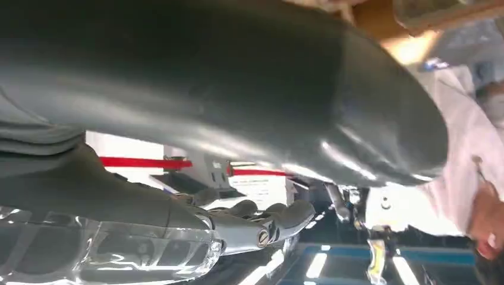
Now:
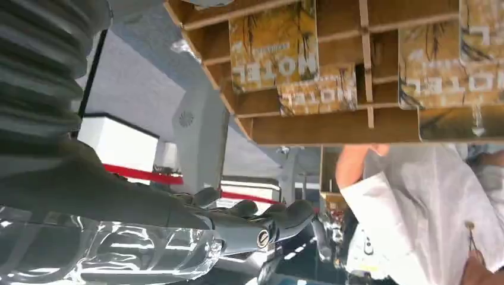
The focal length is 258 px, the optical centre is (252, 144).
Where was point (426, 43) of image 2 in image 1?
out of view
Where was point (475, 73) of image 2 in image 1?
out of view
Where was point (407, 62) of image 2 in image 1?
out of view
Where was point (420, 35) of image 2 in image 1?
out of view
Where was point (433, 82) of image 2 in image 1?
out of view
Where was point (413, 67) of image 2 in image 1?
out of view
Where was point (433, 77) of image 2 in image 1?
out of view
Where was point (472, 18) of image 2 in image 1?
out of view
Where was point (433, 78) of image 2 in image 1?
out of view
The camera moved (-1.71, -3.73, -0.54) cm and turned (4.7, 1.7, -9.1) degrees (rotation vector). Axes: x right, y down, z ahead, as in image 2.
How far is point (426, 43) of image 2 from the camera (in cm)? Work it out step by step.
Same point in image 1: out of view, so can't triangulate
Estimated depth ≈ 13.1 cm
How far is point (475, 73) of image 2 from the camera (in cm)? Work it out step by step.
Same point in image 1: out of view, so can't triangulate
Estimated depth ≈ 12.3 cm
